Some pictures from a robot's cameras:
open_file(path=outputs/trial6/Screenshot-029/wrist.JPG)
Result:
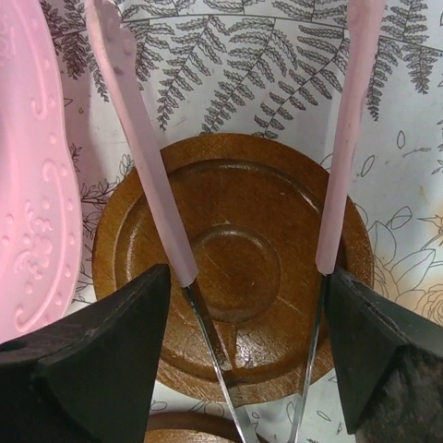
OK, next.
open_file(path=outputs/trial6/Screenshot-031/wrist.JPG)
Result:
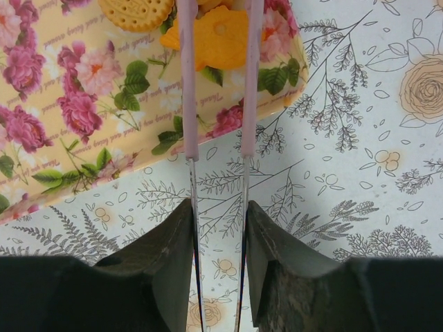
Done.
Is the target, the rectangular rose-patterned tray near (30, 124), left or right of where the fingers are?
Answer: Left.
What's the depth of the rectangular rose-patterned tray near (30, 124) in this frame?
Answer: 22.2 cm.
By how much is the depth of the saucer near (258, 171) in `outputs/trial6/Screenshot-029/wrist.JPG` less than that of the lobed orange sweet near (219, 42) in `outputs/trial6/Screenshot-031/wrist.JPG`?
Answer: 3.6 cm.
